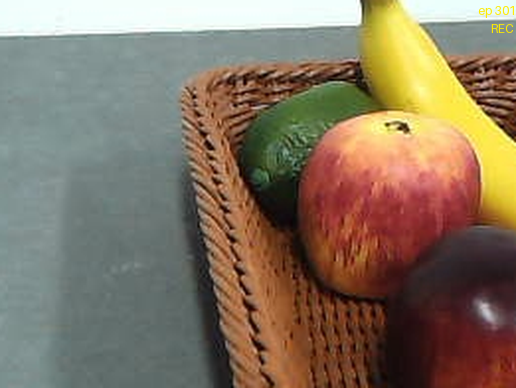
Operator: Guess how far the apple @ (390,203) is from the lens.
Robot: 0.331 m
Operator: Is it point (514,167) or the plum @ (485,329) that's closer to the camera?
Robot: the plum @ (485,329)
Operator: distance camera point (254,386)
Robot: 0.236 m
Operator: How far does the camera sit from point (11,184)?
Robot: 0.468 m
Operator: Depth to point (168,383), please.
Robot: 0.325 m
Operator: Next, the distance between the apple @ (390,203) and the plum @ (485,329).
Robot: 0.075 m
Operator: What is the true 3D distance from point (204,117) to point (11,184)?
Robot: 0.128 m
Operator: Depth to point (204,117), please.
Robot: 0.404 m
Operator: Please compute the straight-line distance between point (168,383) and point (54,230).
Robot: 0.130 m
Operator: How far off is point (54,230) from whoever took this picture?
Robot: 0.425 m
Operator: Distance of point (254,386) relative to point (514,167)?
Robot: 0.195 m
